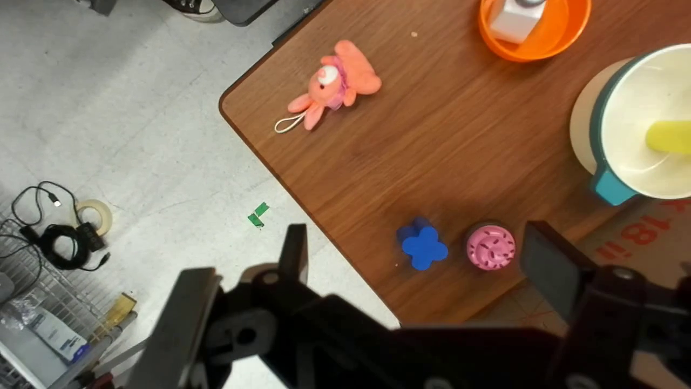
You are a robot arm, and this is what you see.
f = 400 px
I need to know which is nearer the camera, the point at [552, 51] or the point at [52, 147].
the point at [552, 51]
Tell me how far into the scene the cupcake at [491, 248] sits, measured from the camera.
35.8cm
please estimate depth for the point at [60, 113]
110.2cm
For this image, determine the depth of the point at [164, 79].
107.9cm
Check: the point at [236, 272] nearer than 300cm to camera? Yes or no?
yes
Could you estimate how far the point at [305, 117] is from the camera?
37.4cm
